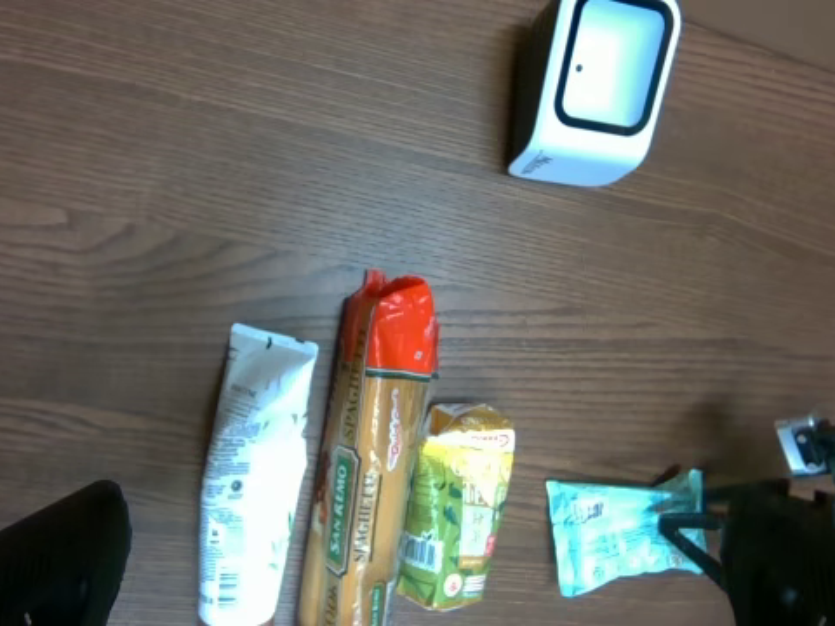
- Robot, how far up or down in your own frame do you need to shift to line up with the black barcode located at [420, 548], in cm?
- 23.3 cm down.
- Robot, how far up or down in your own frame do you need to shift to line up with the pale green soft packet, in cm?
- 28.4 cm down.
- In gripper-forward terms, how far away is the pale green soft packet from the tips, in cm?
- 24.5 cm.
